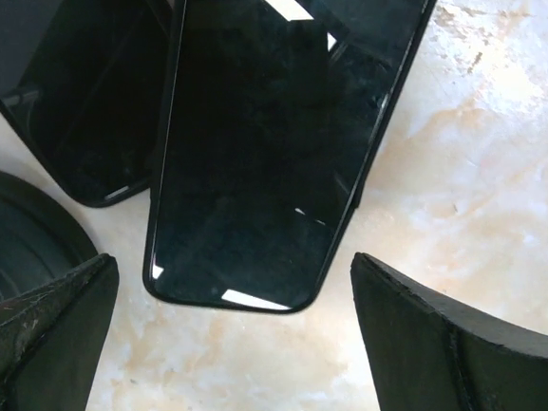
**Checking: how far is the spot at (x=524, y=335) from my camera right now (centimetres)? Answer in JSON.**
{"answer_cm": 8.4}

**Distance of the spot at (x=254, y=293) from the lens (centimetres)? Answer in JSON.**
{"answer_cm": 17.5}

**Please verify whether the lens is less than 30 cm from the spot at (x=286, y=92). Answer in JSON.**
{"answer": true}

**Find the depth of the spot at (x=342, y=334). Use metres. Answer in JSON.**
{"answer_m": 0.201}

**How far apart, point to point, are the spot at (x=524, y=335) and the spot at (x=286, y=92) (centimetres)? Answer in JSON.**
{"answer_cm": 9.3}

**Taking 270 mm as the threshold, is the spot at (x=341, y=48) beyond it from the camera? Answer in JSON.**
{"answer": false}

